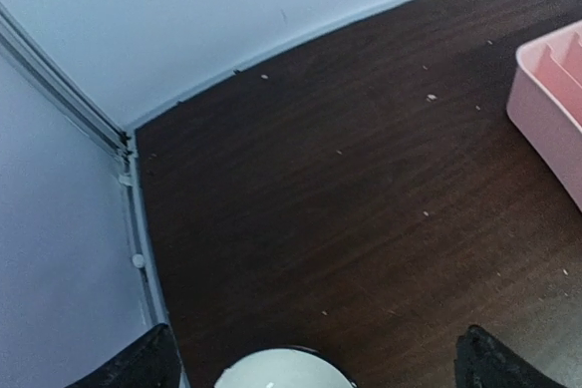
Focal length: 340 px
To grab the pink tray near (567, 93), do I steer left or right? Right
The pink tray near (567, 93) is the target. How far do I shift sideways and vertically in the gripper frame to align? Right 27.3 centimeters and up 5.0 centimeters
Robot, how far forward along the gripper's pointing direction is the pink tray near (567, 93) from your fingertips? Approximately 23.8 centimeters
